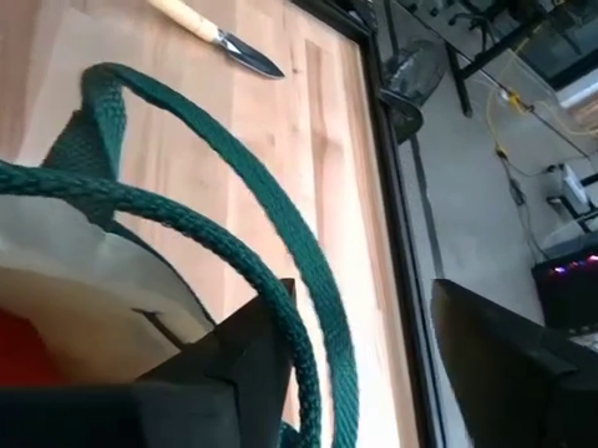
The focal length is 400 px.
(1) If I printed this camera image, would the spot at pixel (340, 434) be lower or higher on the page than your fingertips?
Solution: The spot at pixel (340, 434) is lower in the camera image.
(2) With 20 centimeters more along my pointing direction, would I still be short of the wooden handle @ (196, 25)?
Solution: Yes.
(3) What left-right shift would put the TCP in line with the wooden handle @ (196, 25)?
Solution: 5.2 inches to the left or so.
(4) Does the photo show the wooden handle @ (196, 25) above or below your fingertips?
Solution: In the photo, the wooden handle @ (196, 25) is above the fingertips.
